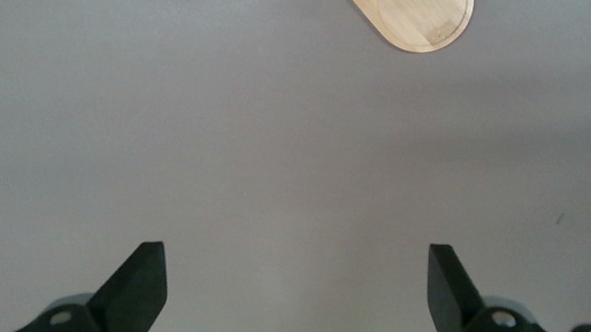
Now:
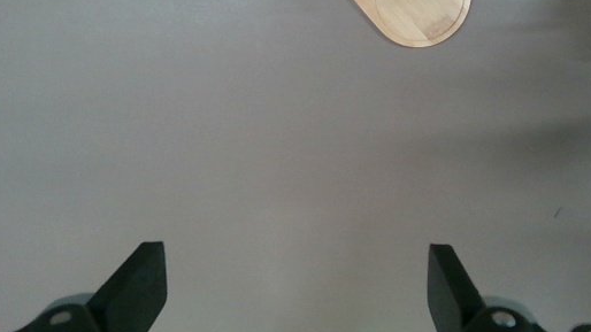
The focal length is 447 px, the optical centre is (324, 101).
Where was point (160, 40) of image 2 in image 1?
[161, 44]
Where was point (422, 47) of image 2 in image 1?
[424, 52]
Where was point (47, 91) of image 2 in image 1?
[48, 94]
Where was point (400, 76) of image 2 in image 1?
[402, 81]
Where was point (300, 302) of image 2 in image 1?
[300, 308]
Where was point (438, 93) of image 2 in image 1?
[440, 98]
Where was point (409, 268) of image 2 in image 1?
[411, 274]
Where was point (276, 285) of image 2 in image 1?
[276, 291]
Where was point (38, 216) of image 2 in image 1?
[37, 220]
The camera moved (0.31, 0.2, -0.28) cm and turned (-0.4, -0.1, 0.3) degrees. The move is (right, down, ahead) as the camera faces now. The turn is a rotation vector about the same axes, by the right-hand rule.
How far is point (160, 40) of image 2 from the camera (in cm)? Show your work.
Same point in image 1: (161, 44)
Lens distortion: small
With the camera's turn undone = (161, 44) rotated by (0.4, 0.1, -0.3) degrees = (161, 42)
Shift in y = 42 - 40 = 2 px, too small to triangulate
Estimated depth ≈ 62.4 cm
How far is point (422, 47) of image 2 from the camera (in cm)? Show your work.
Same point in image 1: (424, 52)
Lens distortion: small
With the camera's turn undone = (424, 52) rotated by (0.4, 0.1, -0.3) degrees = (425, 48)
Shift in x = 425 - 422 = 3 px, too small to triangulate
Estimated depth ≈ 61.4 cm
